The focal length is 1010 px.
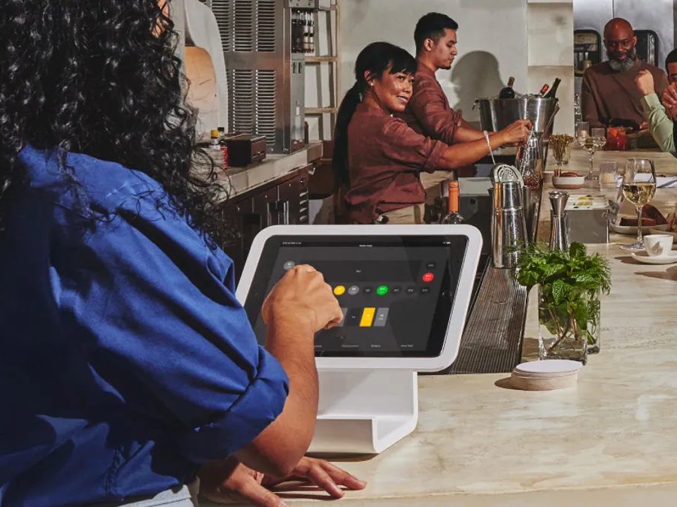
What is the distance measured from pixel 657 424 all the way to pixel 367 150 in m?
4.00

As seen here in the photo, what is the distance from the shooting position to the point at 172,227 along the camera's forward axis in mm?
819

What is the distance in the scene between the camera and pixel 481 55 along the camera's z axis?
7.88m

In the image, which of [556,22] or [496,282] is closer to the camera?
[496,282]

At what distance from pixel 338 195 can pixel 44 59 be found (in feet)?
17.0

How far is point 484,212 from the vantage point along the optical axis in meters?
3.73

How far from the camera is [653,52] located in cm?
1032

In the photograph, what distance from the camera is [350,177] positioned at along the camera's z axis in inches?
209

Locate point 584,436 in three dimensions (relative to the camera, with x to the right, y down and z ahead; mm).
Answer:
(292, 218, 1187)

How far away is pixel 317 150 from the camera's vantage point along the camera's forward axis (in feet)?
20.3

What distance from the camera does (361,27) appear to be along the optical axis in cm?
792

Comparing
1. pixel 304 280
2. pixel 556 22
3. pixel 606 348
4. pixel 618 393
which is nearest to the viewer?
pixel 304 280

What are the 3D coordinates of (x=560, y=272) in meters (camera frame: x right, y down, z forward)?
(0.33, 0.03, 1.50)

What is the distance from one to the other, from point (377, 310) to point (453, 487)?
26 cm

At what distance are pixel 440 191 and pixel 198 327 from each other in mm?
5786

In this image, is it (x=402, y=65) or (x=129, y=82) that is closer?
(x=129, y=82)

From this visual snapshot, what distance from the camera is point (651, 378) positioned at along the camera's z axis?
1428mm

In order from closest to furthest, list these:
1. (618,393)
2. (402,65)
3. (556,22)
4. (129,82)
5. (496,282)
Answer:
1. (129,82)
2. (618,393)
3. (496,282)
4. (402,65)
5. (556,22)

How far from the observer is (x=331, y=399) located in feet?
3.95

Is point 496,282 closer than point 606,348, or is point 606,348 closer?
point 606,348

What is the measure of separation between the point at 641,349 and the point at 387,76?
3.79 m

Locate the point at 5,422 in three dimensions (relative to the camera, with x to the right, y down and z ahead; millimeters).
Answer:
(-278, 141, 850)

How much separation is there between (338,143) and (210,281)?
15.1 ft
